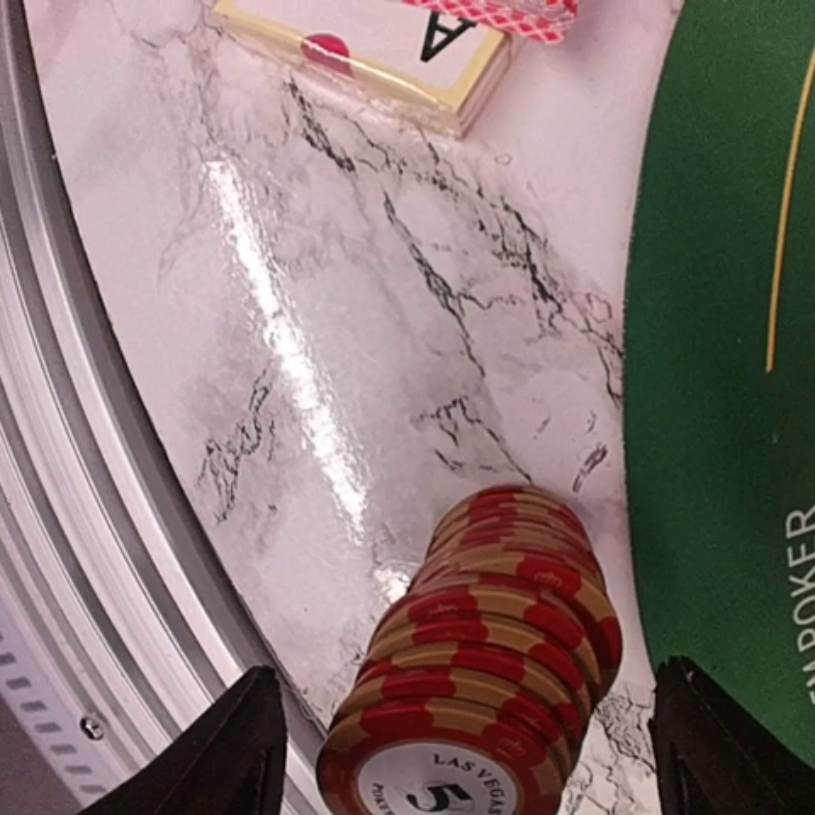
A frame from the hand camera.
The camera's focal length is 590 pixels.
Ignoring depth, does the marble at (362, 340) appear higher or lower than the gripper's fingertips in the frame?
higher
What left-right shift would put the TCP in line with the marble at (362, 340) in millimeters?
25 mm left
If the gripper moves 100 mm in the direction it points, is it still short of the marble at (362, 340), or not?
nope
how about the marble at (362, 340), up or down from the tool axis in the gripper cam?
up
